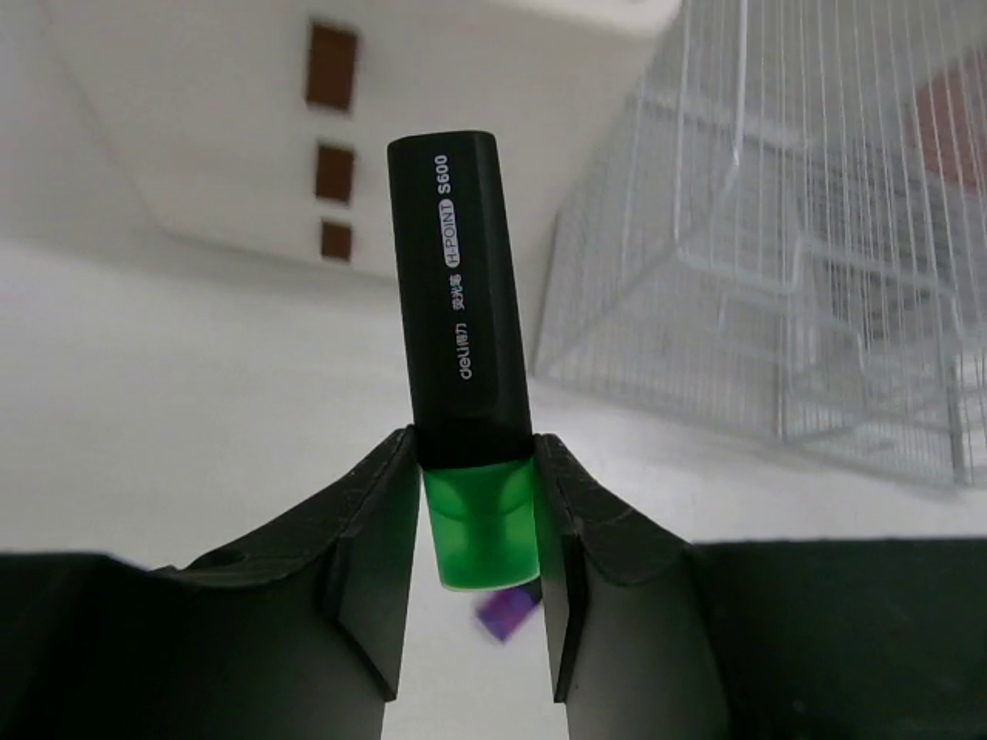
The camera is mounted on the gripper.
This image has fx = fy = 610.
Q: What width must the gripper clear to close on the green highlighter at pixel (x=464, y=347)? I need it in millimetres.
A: 26 mm.
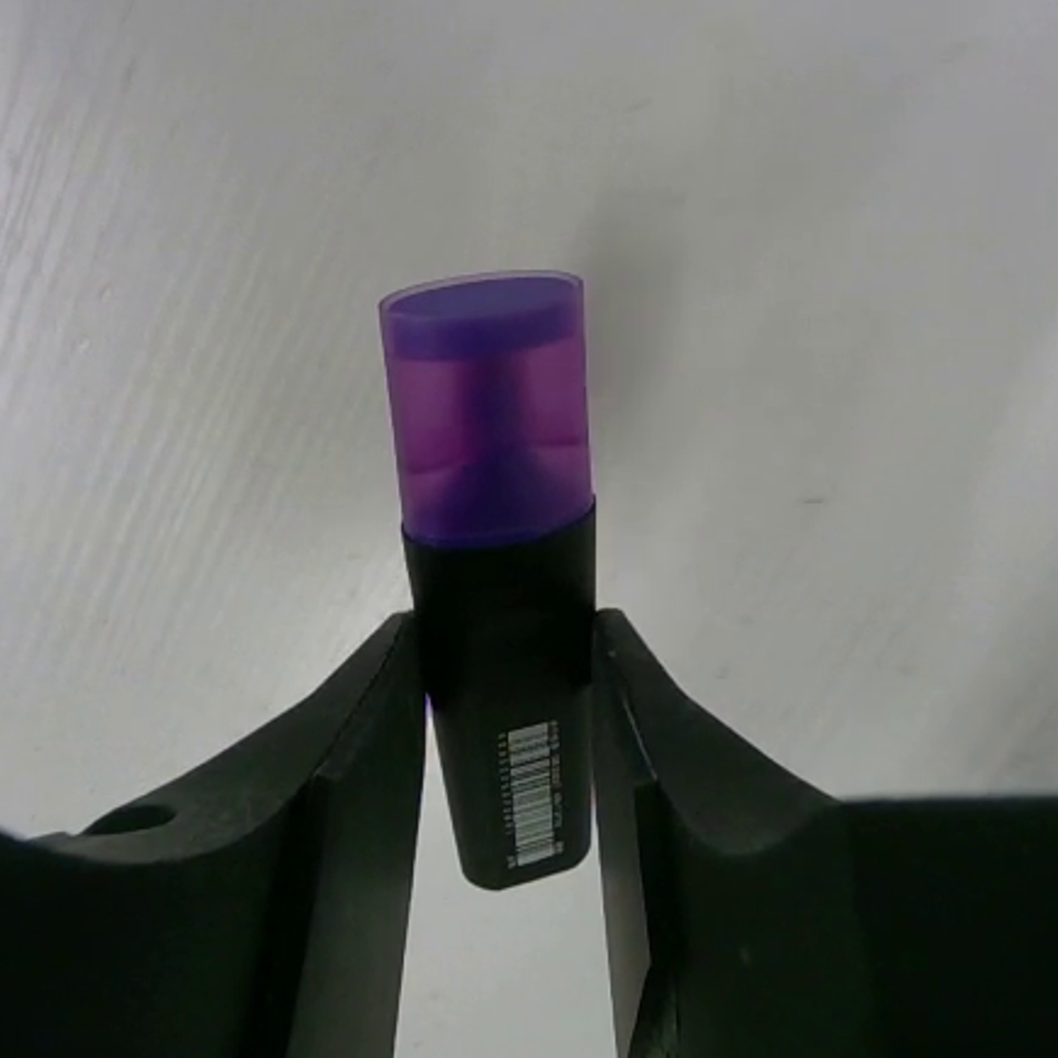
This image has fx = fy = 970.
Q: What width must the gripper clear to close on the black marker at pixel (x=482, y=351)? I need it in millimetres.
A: 25 mm.
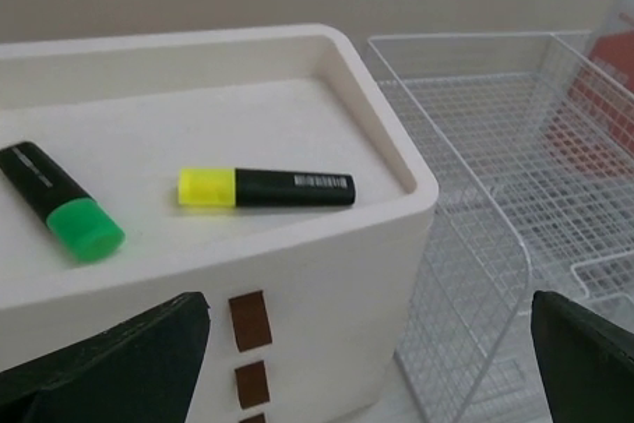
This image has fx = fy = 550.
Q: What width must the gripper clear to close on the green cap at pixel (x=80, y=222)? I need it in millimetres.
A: 26 mm.
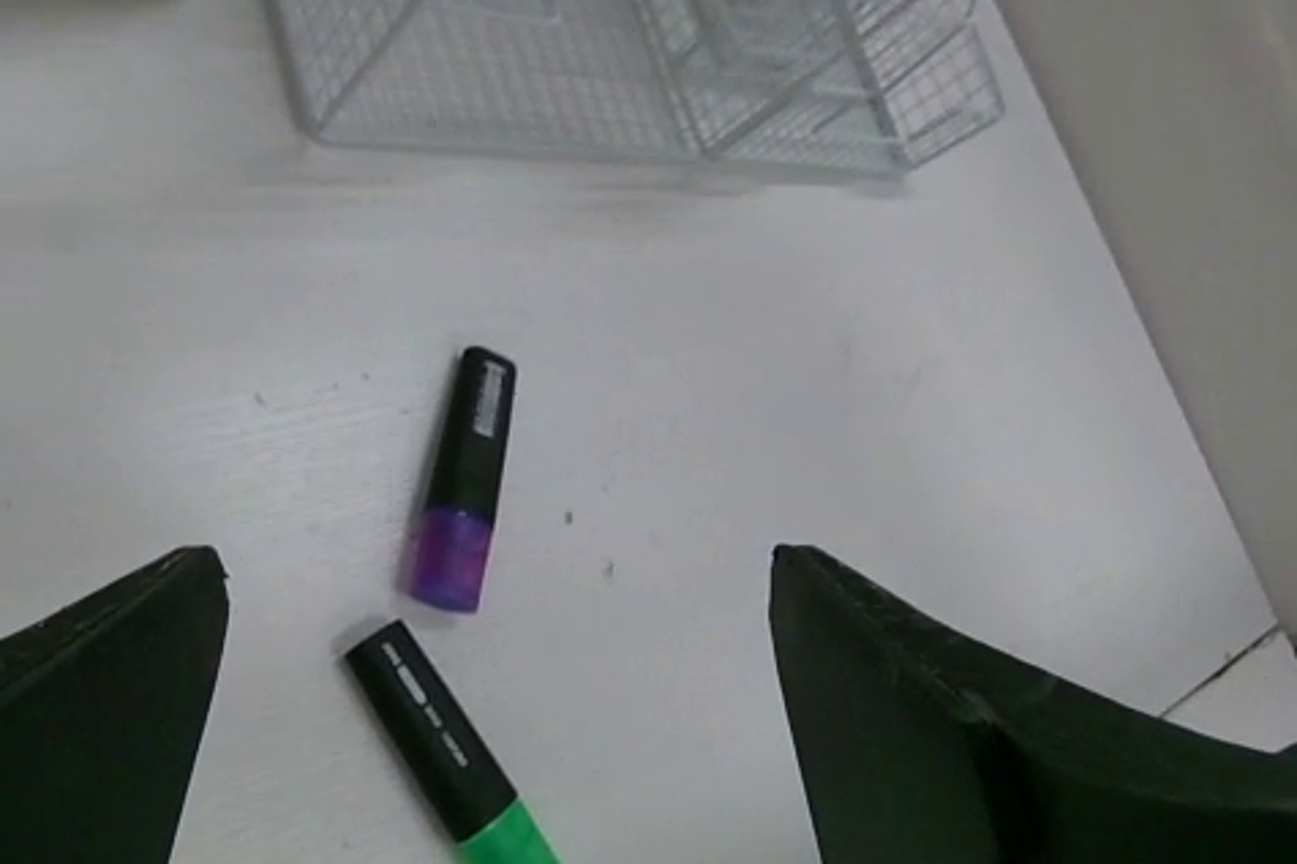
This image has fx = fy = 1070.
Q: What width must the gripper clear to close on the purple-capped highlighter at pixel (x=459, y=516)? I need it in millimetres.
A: 27 mm.
